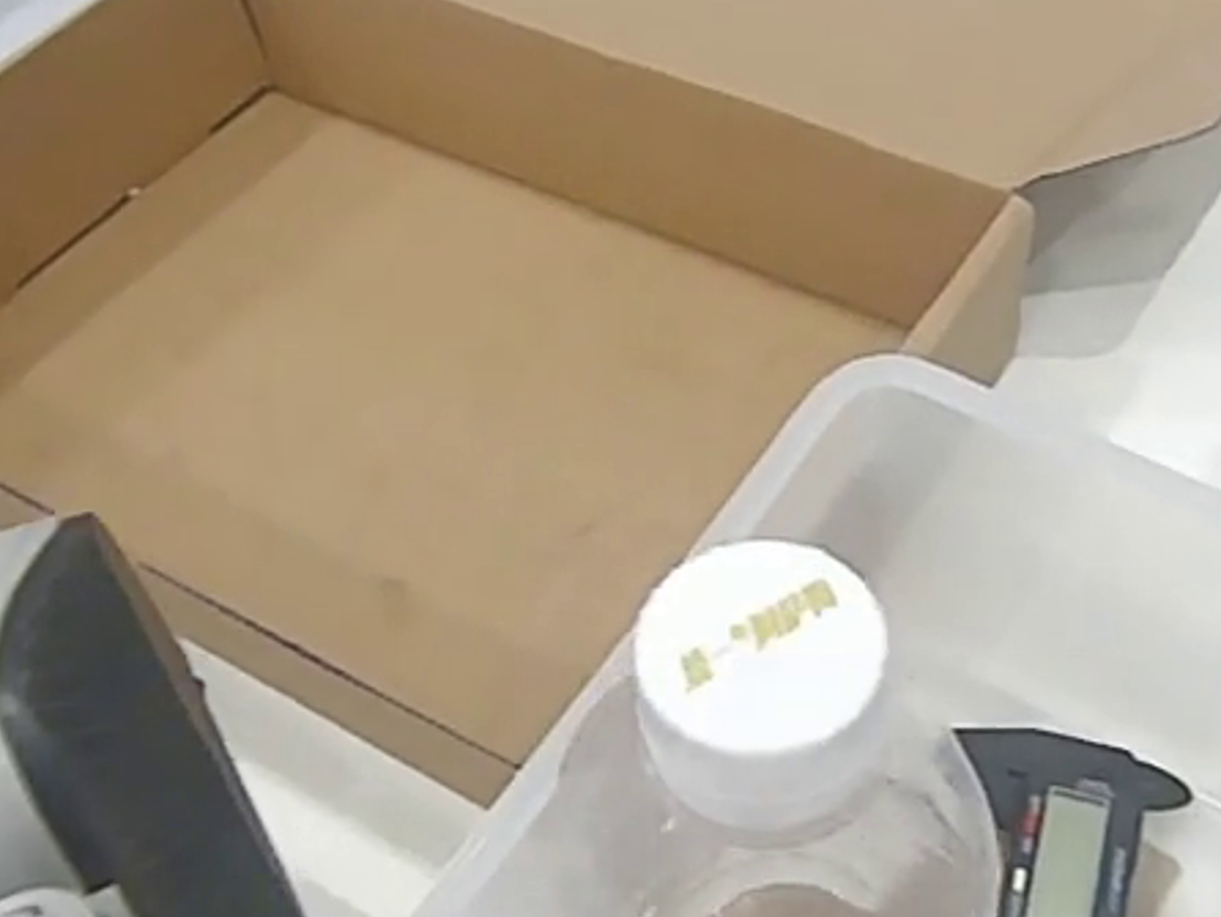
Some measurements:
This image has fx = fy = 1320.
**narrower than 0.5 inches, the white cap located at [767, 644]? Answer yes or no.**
no

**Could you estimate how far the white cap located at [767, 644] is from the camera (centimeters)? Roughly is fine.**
about 15 centimeters

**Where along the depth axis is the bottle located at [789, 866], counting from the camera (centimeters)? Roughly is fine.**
about 16 centimeters

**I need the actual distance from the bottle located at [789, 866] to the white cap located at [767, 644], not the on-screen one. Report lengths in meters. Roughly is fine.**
about 0.03 meters

